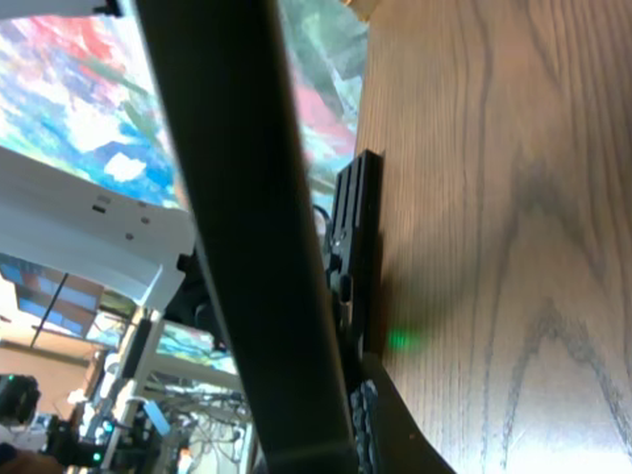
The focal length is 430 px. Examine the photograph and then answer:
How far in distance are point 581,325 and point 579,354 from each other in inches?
0.58

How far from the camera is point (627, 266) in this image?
0.663 feet

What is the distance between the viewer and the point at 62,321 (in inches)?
87.09

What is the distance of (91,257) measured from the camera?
27.9 cm

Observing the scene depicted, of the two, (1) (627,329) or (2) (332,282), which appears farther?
(2) (332,282)

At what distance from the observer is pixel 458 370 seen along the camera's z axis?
0.27 m

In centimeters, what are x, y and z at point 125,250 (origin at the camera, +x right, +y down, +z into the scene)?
(-12.4, 0.9, 28.4)

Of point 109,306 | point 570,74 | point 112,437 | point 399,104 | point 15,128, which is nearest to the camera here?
point 570,74

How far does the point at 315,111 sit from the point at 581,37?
699 millimetres

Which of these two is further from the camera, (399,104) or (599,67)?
(399,104)

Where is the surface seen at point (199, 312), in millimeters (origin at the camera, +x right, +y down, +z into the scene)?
(-81, 53, 301)

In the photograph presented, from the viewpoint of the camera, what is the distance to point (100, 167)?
1240mm

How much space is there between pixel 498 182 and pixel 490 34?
166 mm

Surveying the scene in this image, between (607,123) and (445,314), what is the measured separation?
0.16m

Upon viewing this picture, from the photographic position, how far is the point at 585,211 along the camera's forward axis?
9.17 inches

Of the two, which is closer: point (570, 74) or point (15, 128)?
point (570, 74)

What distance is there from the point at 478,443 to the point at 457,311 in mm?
84

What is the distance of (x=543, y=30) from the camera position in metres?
0.32

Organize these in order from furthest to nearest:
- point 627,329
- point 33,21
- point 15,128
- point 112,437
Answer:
1. point 112,437
2. point 15,128
3. point 33,21
4. point 627,329

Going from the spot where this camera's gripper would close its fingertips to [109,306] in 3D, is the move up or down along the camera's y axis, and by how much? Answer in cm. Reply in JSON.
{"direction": "down", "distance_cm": 29.1}

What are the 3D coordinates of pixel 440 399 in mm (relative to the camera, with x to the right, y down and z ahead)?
(82, 107, 278)

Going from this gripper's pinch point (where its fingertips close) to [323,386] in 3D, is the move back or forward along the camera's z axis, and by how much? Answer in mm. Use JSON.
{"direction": "back", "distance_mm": 40}

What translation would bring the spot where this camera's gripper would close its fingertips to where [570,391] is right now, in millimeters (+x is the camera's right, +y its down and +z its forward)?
(123, 42, 111)

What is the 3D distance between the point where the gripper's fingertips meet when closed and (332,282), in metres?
0.32

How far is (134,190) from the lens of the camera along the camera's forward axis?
131.9cm

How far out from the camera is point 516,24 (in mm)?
350

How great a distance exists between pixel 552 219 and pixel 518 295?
0.05 metres
